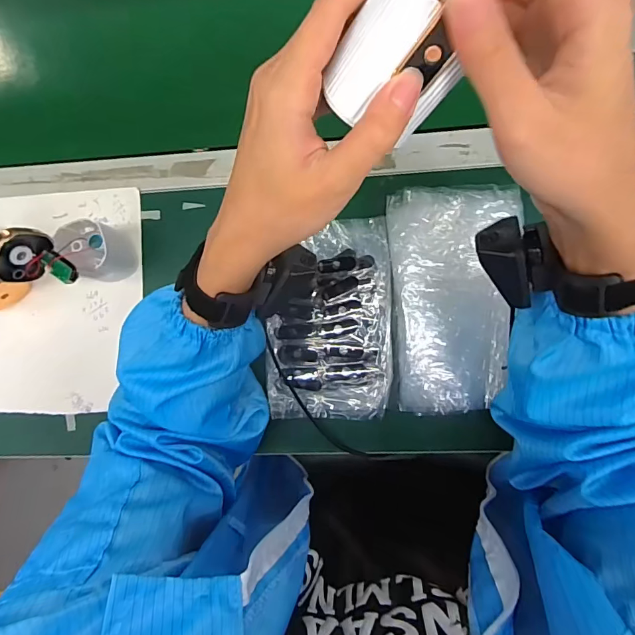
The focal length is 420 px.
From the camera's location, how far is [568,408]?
0.979ft

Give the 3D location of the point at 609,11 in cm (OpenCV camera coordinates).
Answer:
(11.9, -12.5, 17.2)

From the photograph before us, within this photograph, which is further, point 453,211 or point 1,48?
point 1,48

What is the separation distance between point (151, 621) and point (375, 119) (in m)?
0.288

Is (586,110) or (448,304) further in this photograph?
(448,304)

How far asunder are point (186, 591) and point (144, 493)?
3.60 inches

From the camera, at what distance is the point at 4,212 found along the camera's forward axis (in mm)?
489

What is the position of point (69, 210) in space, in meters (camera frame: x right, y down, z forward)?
(-0.286, -0.124, 0.487)

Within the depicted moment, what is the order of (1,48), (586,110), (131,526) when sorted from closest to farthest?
(586,110)
(131,526)
(1,48)

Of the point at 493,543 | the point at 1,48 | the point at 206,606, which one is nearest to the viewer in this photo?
the point at 206,606

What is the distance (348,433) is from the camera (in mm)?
447

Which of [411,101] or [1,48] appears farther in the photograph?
[1,48]

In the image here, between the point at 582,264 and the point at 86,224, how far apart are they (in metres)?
0.435

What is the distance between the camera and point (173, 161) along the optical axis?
1.633 feet

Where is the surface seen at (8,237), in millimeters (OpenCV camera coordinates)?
(-275, -71, 376)

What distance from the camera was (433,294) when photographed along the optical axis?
419 millimetres

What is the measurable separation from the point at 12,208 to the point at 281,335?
350 millimetres

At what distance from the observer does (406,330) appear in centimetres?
42.3

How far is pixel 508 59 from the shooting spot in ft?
0.563

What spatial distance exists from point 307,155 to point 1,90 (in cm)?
55.2

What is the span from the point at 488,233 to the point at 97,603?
322 millimetres

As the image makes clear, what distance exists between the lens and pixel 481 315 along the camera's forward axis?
416 millimetres

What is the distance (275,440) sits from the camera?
519mm
